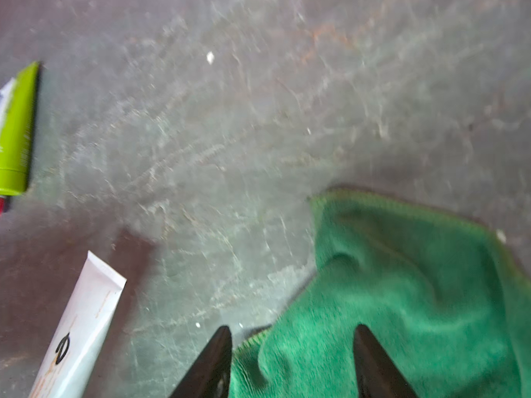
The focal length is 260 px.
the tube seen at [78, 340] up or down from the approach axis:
down
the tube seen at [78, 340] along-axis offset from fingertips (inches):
2.2
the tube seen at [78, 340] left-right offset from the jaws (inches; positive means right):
-5.9
